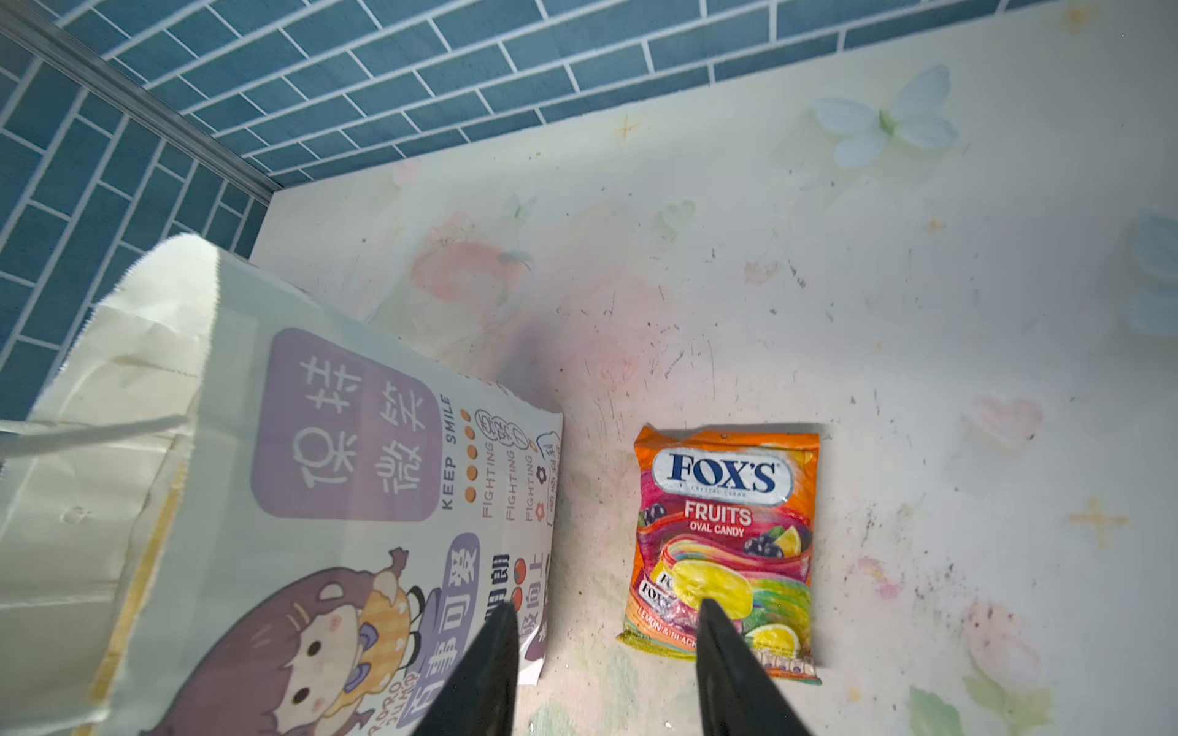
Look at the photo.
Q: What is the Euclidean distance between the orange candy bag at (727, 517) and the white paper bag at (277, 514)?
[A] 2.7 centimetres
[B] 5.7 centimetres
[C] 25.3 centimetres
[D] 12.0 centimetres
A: C
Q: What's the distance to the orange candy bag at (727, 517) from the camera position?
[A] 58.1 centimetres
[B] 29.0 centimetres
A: B
